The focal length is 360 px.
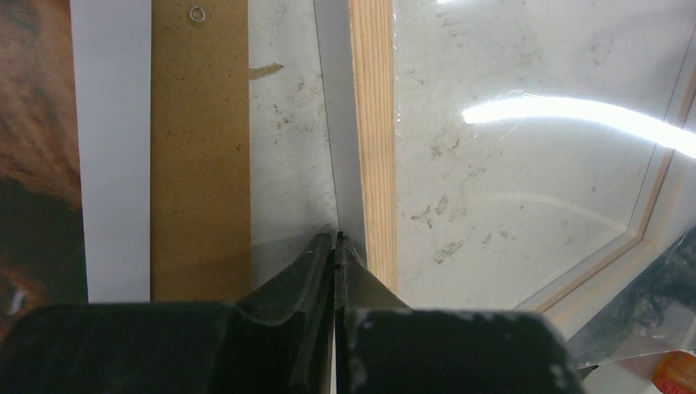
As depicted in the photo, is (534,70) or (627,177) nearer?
(534,70)

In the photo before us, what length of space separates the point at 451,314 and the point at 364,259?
11.5 centimetres

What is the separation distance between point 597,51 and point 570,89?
0.093 ft

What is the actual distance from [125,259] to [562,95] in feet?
0.762

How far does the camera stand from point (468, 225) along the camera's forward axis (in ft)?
0.666

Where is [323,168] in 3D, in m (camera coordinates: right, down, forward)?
(-0.009, -0.013, 0.139)

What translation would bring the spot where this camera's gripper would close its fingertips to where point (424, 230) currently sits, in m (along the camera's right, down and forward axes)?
(0.046, -0.002, 0.035)

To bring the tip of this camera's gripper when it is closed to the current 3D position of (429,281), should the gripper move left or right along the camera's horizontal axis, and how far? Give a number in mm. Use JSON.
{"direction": "right", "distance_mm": 53}

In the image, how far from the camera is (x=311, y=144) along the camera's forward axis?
132mm

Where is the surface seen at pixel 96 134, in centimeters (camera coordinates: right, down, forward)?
(-6.4, -1.7, 9.1)

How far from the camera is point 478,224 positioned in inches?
8.20

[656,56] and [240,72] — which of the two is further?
[656,56]

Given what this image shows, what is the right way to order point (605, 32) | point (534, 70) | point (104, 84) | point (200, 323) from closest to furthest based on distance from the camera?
point (200, 323) → point (104, 84) → point (534, 70) → point (605, 32)

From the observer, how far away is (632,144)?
0.919ft

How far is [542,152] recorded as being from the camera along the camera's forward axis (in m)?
0.217

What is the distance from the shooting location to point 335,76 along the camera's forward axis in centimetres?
12.2

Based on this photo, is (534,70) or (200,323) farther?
(534,70)

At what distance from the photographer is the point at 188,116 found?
10.2 centimetres

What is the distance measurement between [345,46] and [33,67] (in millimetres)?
82

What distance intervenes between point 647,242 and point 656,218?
0.032 meters

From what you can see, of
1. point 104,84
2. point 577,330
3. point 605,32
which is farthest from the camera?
point 577,330

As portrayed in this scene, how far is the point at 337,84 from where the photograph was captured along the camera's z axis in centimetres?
12.3

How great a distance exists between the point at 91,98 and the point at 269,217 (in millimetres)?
66

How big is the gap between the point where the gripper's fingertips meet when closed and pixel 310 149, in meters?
0.041

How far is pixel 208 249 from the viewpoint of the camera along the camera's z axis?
0.392 feet

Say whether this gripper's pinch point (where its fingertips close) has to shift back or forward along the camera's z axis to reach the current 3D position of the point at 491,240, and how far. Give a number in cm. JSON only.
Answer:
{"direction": "forward", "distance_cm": 7.3}

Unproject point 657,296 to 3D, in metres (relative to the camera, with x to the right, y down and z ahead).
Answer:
(0.428, 0.131, 0.482)
